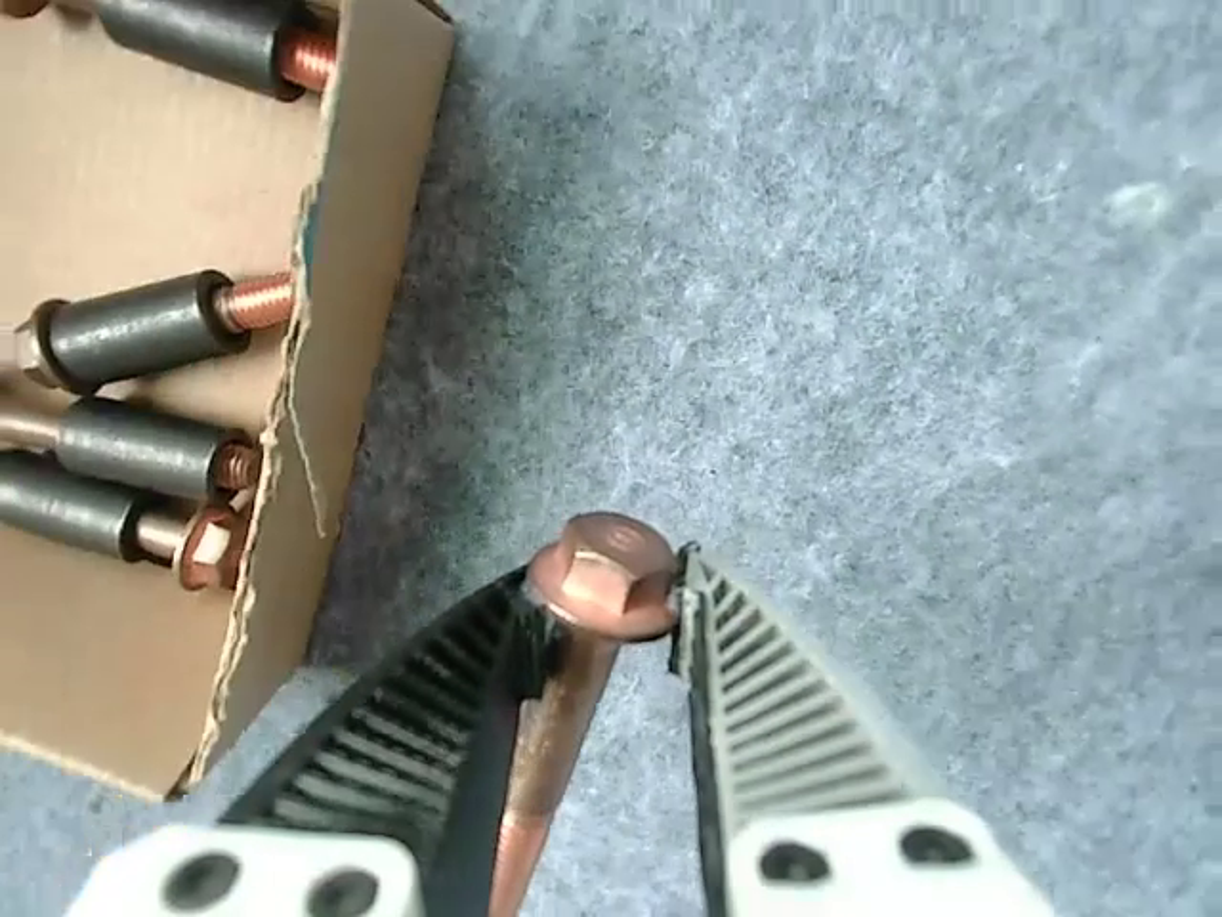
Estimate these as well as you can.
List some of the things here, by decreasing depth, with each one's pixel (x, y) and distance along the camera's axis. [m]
- bolt with black sleeve: [203, 547]; 0.185 m
- bolt with black sleeve: [102, 438]; 0.180 m
- cardboard box: [121, 169]; 0.180 m
- bolt with black sleeve: [81, 346]; 0.173 m
- bolt with black sleeve: [277, 48]; 0.155 m

